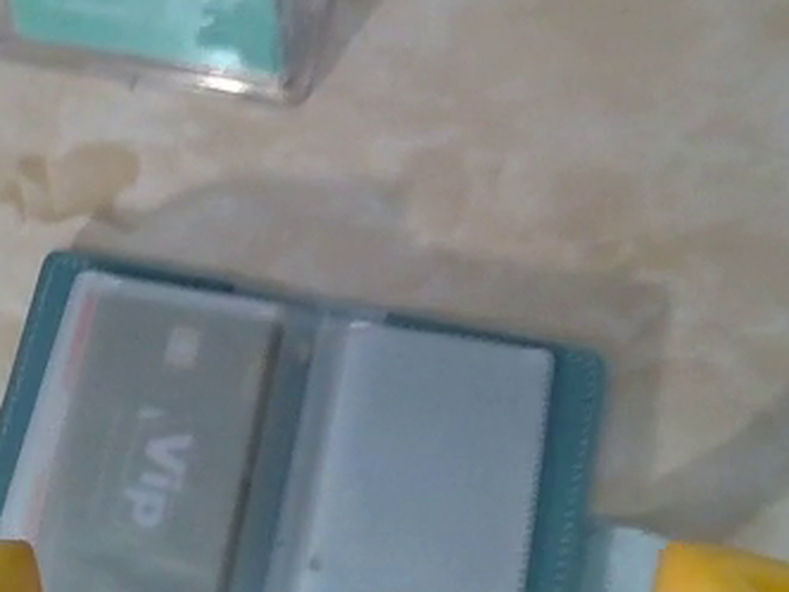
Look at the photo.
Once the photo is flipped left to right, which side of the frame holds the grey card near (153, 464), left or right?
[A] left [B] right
[B] right
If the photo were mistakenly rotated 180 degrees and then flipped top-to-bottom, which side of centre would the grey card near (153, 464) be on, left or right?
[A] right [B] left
[A] right
